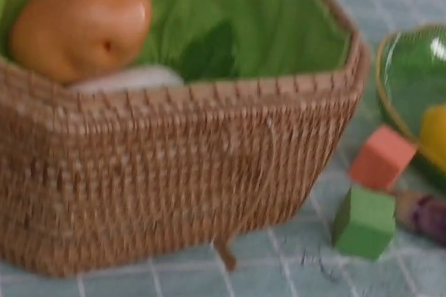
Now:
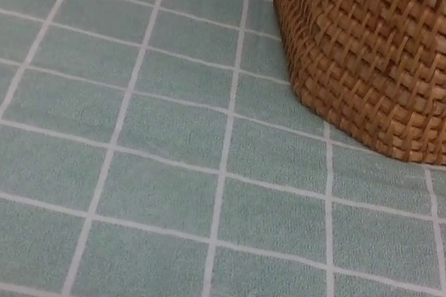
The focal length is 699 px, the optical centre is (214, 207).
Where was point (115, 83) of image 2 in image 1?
out of view
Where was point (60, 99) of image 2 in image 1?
out of view
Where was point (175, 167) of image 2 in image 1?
out of view
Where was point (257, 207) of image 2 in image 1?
out of view
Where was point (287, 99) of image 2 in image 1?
out of view
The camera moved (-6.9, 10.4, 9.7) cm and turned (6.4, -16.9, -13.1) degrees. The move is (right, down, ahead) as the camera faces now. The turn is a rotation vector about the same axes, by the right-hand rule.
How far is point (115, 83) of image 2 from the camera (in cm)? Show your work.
Same point in image 1: out of view, so can't triangulate
Estimated depth ≈ 32.7 cm
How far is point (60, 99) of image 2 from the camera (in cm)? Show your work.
Same point in image 1: out of view, so can't triangulate
Estimated depth ≈ 30.9 cm
